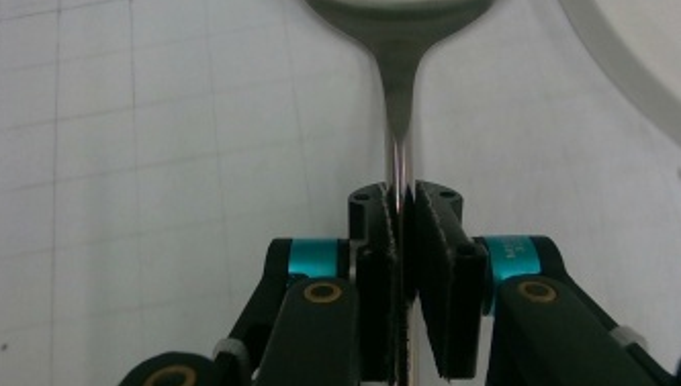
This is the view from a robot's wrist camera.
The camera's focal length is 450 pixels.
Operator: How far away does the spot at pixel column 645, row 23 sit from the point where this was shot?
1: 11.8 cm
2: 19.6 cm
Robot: 1: 11.8 cm
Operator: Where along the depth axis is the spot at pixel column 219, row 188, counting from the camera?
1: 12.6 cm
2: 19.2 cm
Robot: 1: 12.6 cm
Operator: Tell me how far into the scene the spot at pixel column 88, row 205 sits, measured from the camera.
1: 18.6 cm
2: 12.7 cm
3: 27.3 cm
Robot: 2: 12.7 cm
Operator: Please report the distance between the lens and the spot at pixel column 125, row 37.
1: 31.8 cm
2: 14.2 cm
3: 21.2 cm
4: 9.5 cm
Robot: 2: 14.2 cm
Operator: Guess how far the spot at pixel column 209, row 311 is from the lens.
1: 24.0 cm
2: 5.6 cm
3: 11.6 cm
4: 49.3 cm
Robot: 3: 11.6 cm
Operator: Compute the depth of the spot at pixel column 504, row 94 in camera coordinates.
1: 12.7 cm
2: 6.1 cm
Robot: 1: 12.7 cm
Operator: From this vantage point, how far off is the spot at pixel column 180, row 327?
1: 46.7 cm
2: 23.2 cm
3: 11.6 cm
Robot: 3: 11.6 cm
